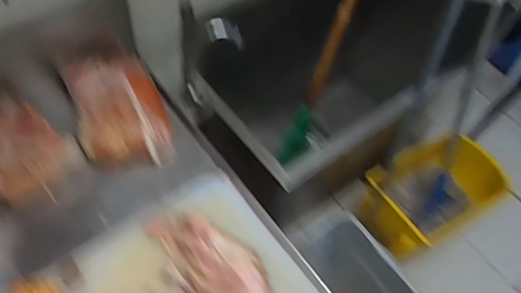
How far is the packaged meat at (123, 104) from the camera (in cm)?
73.6
